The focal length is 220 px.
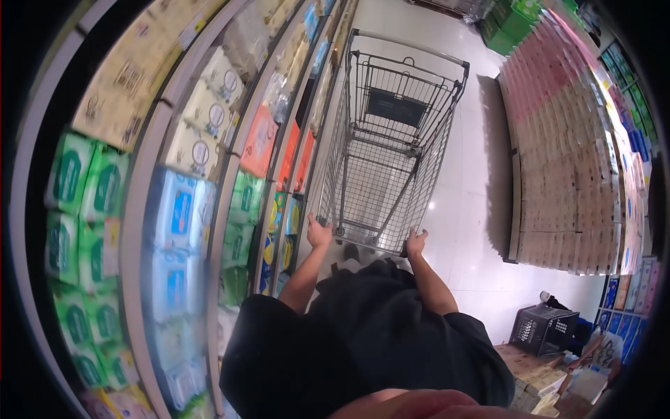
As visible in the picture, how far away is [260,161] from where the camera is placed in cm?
79.1

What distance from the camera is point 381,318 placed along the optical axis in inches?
11.36

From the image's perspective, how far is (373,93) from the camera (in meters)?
0.849

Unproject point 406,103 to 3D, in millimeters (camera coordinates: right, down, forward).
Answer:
(310, -464, 848)

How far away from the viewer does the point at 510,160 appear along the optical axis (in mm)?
1395

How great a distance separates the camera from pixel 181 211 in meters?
0.389

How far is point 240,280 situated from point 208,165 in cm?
49.5

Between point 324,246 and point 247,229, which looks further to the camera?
point 247,229

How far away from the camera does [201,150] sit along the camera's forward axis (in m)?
0.417

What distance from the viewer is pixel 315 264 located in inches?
23.03

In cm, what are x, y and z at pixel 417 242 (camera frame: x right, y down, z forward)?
(26.4, 11.6, 66.8)

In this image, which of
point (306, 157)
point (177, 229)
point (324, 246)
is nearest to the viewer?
point (177, 229)

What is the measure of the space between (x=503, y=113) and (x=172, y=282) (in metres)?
2.417

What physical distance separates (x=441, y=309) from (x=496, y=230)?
4.583 ft

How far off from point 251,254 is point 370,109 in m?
0.845

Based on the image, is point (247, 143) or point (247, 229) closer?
point (247, 143)

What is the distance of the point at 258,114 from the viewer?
0.686 metres

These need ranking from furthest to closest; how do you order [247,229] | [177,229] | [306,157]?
[306,157] > [247,229] > [177,229]

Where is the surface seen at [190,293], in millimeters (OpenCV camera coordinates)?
(-371, 219, 418)

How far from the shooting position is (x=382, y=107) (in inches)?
35.71

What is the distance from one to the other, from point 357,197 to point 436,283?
0.635 metres

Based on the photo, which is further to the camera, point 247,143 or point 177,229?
point 247,143

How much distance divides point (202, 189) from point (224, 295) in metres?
0.434
